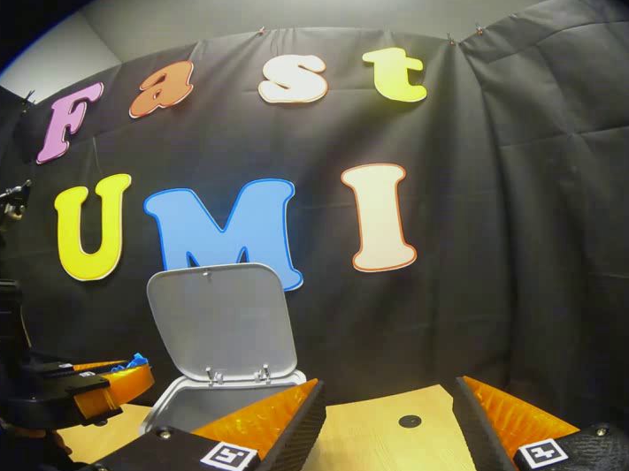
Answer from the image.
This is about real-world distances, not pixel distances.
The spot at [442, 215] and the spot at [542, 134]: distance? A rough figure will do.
16 in.
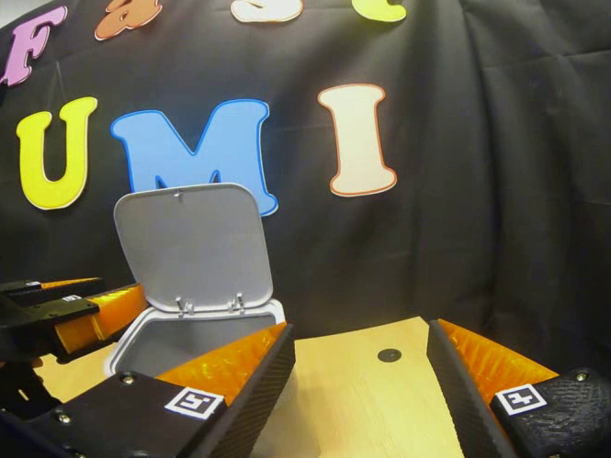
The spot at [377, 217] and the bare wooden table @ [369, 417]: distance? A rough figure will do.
20 in.
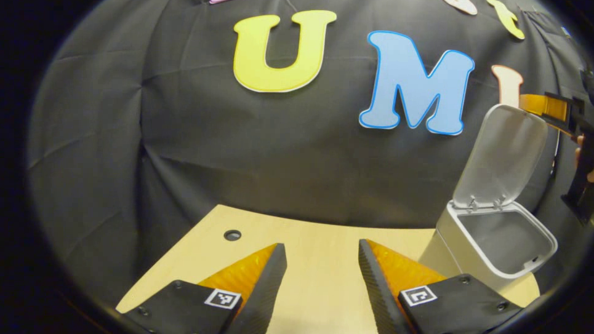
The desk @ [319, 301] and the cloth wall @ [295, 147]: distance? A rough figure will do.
21 in.
